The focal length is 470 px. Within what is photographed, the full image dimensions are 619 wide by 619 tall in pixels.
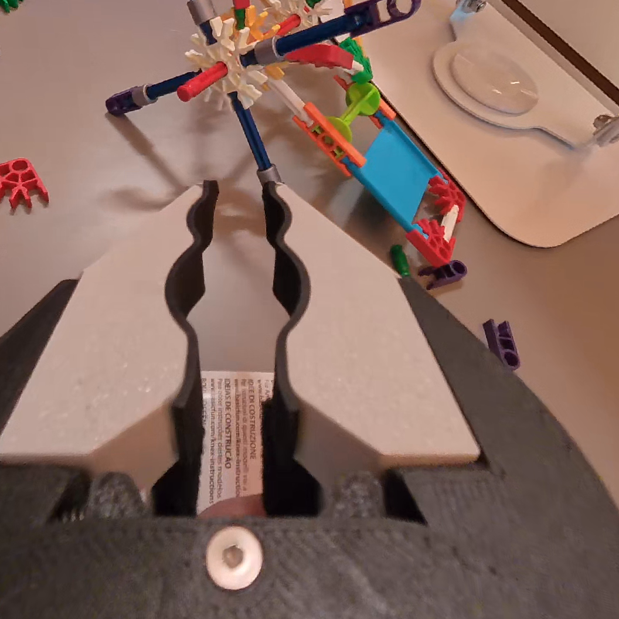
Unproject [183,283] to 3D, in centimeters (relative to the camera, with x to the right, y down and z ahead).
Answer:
(-2.7, -0.6, 9.6)

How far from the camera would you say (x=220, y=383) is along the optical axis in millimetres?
175

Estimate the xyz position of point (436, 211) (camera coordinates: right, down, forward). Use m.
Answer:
(0.066, -0.057, 0.266)

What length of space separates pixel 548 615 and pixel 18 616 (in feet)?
0.168

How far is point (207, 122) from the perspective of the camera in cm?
23.9

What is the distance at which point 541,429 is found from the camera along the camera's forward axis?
7.7 cm

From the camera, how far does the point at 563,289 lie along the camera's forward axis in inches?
10.64

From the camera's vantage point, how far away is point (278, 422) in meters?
0.082

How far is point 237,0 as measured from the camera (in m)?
0.172

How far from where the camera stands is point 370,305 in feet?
0.300

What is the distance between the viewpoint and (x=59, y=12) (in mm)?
237

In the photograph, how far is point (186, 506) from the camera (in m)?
0.158

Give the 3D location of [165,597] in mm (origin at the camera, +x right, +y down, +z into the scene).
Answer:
(-15, 27, 50)
